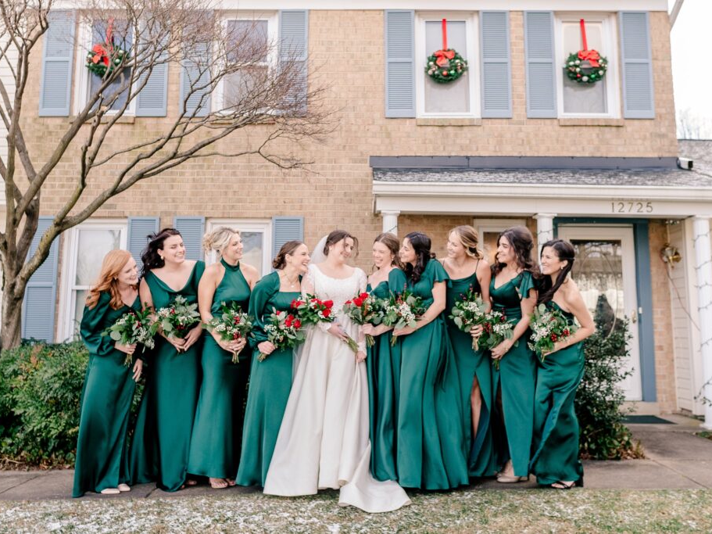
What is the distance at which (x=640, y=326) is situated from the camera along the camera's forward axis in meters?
8.19

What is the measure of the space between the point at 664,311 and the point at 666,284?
41 centimetres

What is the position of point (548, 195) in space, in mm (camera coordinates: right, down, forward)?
(2587, -958, 7166)

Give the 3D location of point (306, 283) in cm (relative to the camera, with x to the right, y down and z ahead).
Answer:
(-41, 14, 445)

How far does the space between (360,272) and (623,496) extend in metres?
2.67

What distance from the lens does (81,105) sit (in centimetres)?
846

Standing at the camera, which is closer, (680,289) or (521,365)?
(521,365)

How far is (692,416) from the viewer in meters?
7.69

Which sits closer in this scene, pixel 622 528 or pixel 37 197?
pixel 622 528

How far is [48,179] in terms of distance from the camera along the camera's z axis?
8.13 m

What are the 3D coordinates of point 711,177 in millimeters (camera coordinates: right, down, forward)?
(5152, -1303, 7734)

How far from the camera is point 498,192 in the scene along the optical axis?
23.5ft

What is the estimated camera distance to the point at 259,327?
429cm

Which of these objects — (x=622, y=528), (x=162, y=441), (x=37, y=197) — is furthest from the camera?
(x=37, y=197)

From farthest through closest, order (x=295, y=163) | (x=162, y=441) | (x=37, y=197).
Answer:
(x=295, y=163) > (x=37, y=197) > (x=162, y=441)

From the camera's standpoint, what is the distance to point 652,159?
8.25 m

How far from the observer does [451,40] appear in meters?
8.78

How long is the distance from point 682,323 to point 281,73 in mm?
6814

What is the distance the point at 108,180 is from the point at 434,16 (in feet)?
19.3

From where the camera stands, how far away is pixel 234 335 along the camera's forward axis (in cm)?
420

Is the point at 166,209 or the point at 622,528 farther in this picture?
the point at 166,209

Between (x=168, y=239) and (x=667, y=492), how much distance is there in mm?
4475

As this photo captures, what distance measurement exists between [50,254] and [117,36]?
339 centimetres
